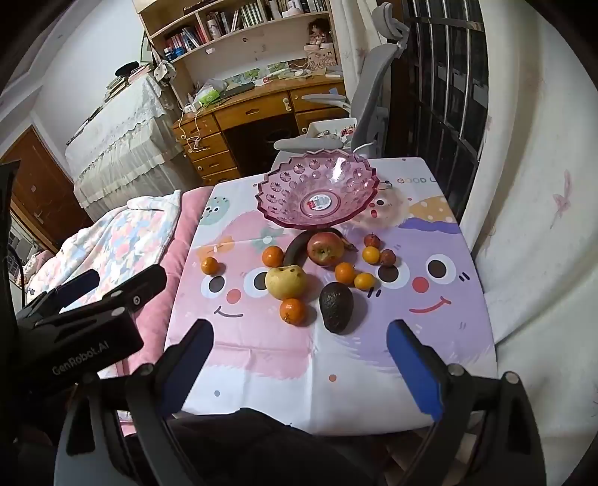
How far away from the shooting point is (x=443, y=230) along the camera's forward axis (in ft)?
1.401

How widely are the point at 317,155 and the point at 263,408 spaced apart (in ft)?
1.929

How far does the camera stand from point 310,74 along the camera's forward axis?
1133mm

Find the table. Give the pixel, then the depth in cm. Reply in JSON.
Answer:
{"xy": [336, 393], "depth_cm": 31.5}

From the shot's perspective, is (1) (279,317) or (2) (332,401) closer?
(2) (332,401)

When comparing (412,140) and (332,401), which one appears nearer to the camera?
(332,401)

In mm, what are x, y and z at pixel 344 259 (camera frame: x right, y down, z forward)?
(86, 4, 445)

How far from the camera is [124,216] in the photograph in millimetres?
1014

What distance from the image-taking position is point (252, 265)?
48.8cm

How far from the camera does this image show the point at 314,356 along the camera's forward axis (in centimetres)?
35.6

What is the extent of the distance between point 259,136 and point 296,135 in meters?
0.313

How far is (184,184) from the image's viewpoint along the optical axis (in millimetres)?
1544

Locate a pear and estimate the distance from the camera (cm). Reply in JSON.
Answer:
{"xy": [286, 281], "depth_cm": 38.2}

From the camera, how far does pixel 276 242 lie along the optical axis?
1.667ft

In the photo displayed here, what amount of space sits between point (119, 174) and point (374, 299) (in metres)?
2.030

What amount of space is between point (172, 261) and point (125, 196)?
142.4 cm

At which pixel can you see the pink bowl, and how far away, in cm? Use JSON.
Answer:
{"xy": [318, 187], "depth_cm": 57.3}

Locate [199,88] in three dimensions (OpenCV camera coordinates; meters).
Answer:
(-0.822, -1.382, 1.347)

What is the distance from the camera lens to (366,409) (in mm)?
288

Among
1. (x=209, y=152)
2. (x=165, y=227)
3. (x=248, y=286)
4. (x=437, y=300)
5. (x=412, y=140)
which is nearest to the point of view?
(x=437, y=300)
